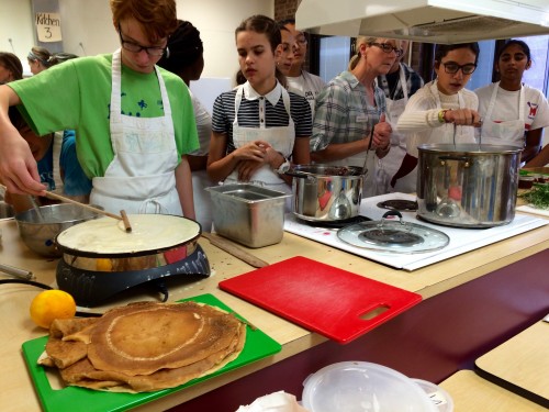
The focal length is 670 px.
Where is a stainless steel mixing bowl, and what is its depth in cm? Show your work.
Position in the image: (49, 225)
Endpoints: (21, 237), (91, 211)
Apparent span = √((91 - 21)² + (237 - 211)²) = 75 px
Physical span ≈ 21.5 cm
Distance = focal length · physical span / apparent span = 670 · 21.5 / 75 = 192.1 cm
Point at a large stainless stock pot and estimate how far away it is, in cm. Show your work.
Position in the image: (468, 184)
Endpoints: (417, 184), (517, 184)
Apparent span = 517 - 417 = 100 px
Physical span ≈ 33.5 cm
Distance = focal length · physical span / apparent span = 670 · 33.5 / 100 = 224.4 cm
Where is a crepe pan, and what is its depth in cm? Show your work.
Position in the image: (129, 260)
Endpoints: (57, 267), (201, 247)
Apparent span = √((201 - 57)² + (267 - 247)²) = 145 px
Physical span ≈ 35.8 cm
Distance = focal length · physical span / apparent span = 670 · 35.8 / 145 = 165.4 cm
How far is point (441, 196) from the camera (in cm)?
229.9
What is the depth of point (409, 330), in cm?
187.0
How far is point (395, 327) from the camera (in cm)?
183.1
